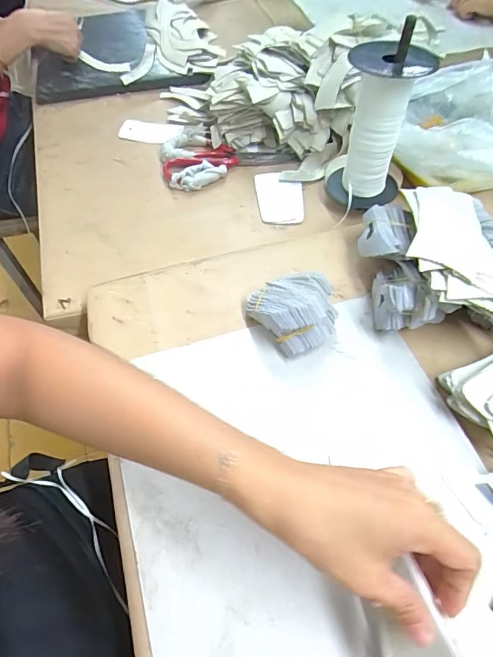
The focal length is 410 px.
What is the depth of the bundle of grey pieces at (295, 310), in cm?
42.3
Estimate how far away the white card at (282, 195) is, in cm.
60.5
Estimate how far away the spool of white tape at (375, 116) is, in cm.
51.5
